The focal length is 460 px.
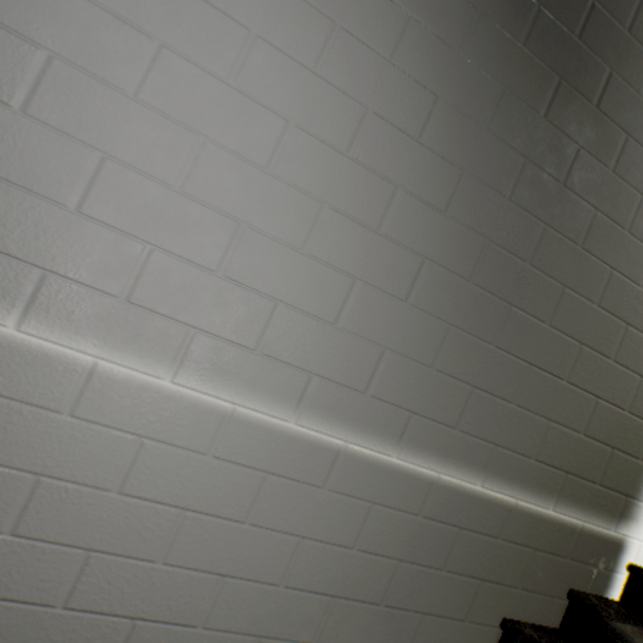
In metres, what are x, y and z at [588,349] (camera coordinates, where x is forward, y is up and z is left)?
(1.84, -0.11, -1.09)

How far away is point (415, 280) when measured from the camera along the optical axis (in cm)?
154

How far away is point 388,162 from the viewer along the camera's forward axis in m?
1.43

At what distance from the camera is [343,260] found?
1.45 metres

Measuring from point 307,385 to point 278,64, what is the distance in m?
0.97

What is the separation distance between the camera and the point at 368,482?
1621 millimetres

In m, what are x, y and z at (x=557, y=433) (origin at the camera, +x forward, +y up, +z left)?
(1.86, -0.44, -0.95)

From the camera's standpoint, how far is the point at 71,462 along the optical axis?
1.32m

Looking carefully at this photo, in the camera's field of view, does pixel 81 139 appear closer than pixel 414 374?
Yes

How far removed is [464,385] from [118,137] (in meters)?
1.36

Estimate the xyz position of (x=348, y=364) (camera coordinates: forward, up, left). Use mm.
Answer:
(1518, -132, -90)

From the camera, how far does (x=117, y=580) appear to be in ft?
4.64

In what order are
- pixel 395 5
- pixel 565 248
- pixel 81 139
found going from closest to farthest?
pixel 81 139, pixel 395 5, pixel 565 248

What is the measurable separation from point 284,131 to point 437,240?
618mm

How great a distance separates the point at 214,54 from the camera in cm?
122

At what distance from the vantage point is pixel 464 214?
61.2 inches

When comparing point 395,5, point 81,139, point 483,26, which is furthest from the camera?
point 483,26

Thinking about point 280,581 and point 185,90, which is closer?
point 185,90

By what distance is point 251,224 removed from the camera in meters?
1.34

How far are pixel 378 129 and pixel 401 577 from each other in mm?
1559

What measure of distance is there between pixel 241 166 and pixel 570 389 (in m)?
1.53

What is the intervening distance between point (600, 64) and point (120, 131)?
1.72 metres
